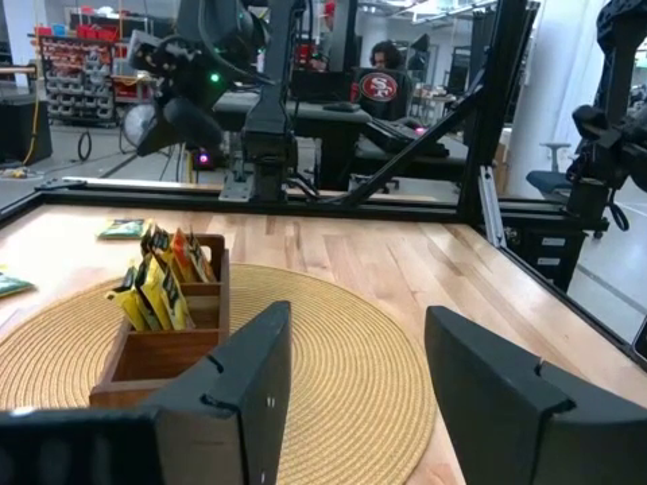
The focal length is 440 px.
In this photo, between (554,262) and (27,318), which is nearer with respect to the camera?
(27,318)

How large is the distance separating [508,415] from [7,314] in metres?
0.423

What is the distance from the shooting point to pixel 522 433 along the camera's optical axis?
0.213ft

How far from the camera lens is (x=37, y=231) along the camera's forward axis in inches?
20.38

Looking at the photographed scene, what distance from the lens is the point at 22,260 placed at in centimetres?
45.6

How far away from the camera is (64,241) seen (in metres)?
0.503

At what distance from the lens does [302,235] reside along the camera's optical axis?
0.583 m

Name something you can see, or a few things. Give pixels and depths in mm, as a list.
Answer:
- tray [159,356]: 260 mm

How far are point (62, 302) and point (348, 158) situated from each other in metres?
0.765

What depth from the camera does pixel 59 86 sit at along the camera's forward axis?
143.84 inches

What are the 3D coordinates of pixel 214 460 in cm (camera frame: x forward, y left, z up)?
(5.0, 1.3, -2.5)

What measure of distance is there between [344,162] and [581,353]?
2.456ft

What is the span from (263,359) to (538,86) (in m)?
3.651

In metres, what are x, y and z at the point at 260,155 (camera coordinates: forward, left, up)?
(0.642, 0.092, 0.127)

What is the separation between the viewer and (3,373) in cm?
30.3

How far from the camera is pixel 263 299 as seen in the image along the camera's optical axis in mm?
427

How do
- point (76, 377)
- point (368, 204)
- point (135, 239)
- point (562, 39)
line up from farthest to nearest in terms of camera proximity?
point (562, 39), point (368, 204), point (135, 239), point (76, 377)

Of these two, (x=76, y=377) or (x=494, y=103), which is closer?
(x=76, y=377)
